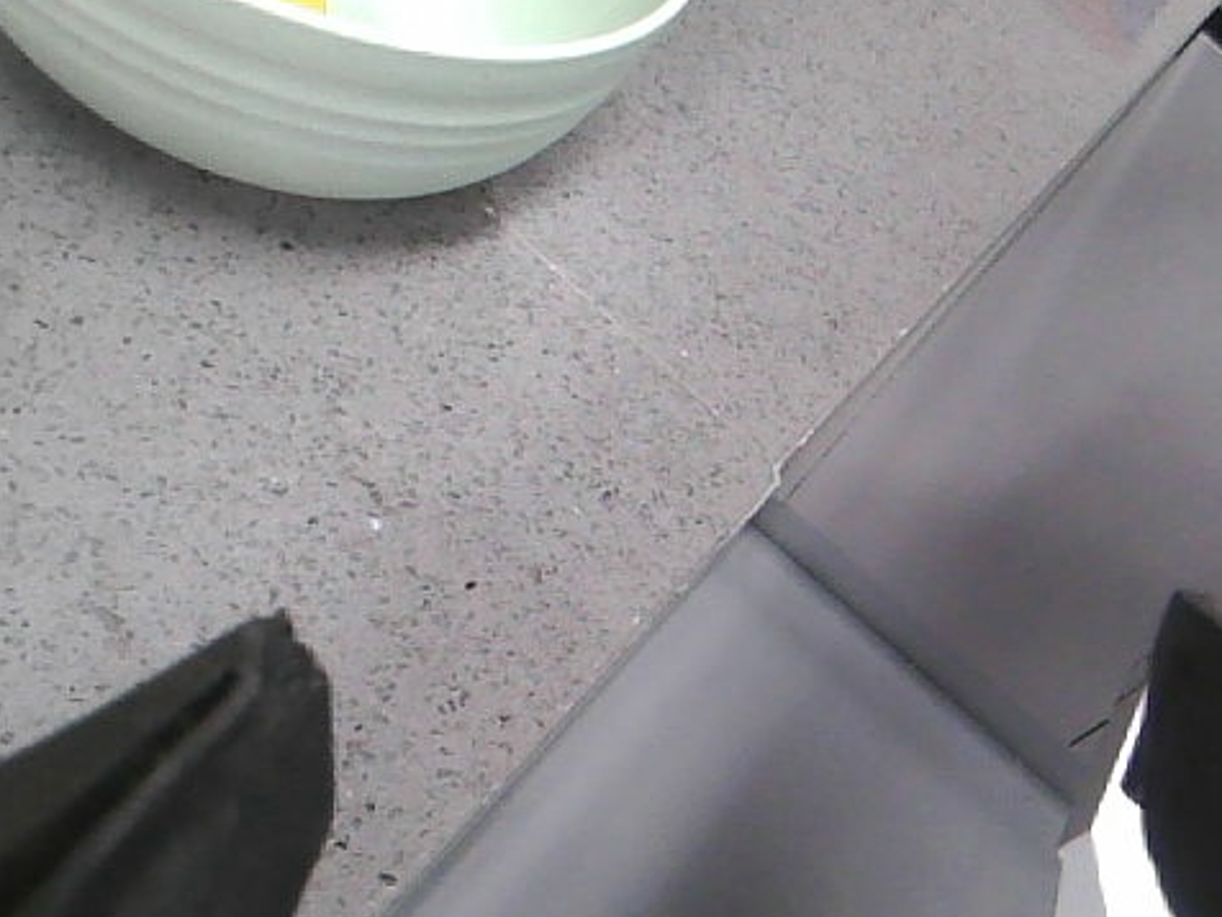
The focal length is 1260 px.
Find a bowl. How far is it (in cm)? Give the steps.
Location: (340, 62)
Opposite edges: (14, 42), (645, 42)
Span in the image = 645 - 14 = 631 px
Actual span: about 13.9 cm
Depth = focal length * actual span / span in the image = 1260 * 13.9 / 631 = 27.8 cm
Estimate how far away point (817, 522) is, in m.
1.384
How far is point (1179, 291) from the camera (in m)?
1.022
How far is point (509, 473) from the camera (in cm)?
33.0
